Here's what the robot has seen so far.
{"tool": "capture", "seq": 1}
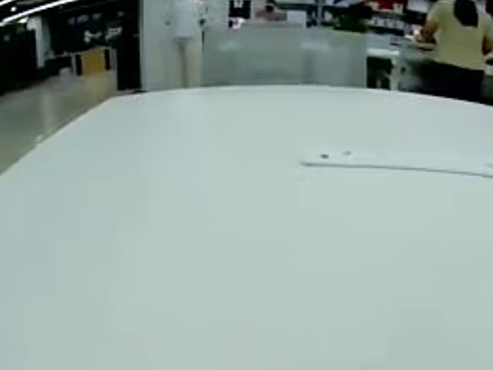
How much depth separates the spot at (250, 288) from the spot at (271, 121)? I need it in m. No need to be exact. 0.38 m
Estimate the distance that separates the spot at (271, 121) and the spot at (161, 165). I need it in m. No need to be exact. 0.22 m
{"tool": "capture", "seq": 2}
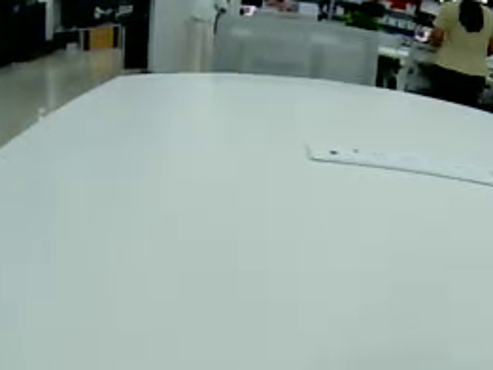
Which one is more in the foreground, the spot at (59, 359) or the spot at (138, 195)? The spot at (59, 359)
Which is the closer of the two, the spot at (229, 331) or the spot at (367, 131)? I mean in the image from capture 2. The spot at (229, 331)
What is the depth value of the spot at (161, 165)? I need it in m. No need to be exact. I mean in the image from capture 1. 0.47 m
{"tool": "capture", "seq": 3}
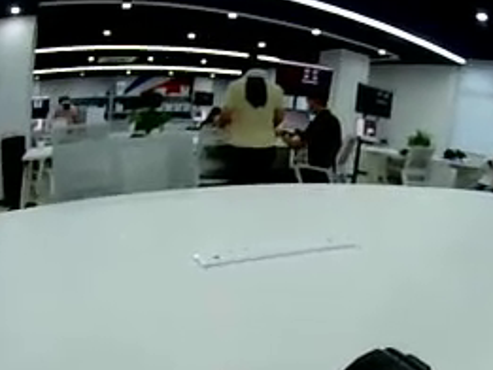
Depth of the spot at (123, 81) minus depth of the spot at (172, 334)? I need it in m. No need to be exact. 6.37 m
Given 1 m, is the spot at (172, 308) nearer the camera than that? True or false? True
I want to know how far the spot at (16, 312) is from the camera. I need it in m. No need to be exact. 0.42 m
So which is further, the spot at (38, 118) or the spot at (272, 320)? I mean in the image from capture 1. The spot at (38, 118)
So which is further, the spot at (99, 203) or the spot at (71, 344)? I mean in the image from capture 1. The spot at (99, 203)
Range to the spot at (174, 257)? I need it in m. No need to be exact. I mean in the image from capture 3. 0.61 m
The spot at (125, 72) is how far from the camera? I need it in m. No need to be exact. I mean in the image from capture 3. 6.81 m
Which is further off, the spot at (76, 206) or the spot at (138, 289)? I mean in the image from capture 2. The spot at (76, 206)
